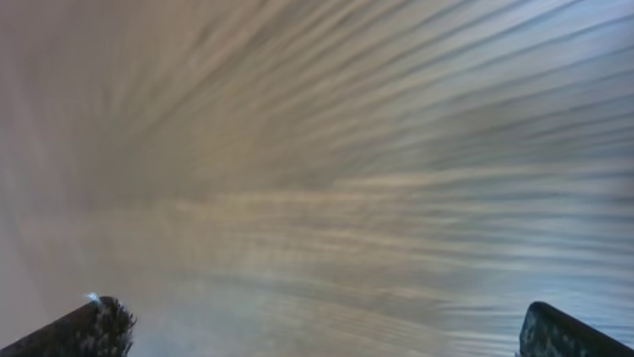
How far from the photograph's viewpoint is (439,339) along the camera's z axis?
0.224m

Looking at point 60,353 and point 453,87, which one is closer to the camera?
point 60,353

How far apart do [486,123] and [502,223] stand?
47 millimetres

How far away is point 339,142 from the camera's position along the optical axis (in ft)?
0.746

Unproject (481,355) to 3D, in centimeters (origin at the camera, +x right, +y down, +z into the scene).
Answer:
(8.8, 9.4, 20.9)

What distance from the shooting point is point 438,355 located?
0.228m

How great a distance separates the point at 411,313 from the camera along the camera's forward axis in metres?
0.231

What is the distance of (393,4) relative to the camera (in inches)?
7.18

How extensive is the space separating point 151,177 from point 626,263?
370mm

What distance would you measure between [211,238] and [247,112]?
0.134 m

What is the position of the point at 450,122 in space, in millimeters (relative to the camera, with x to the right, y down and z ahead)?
(62, -26, 181)

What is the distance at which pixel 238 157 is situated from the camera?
0.959ft

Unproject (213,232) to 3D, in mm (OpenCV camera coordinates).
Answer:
(-88, 46, 345)

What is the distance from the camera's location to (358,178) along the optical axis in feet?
0.741

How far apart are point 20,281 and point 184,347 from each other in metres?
0.640

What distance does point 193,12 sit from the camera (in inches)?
10.86

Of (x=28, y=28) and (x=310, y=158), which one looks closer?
(x=310, y=158)

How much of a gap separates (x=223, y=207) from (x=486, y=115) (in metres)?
0.220

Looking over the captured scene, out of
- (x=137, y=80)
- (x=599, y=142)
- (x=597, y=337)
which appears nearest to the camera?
(x=597, y=337)

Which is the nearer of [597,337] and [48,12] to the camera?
[597,337]

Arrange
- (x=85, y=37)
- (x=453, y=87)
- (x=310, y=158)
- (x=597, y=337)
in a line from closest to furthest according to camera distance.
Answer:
(x=597, y=337) < (x=453, y=87) < (x=310, y=158) < (x=85, y=37)

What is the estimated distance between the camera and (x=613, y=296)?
159 millimetres
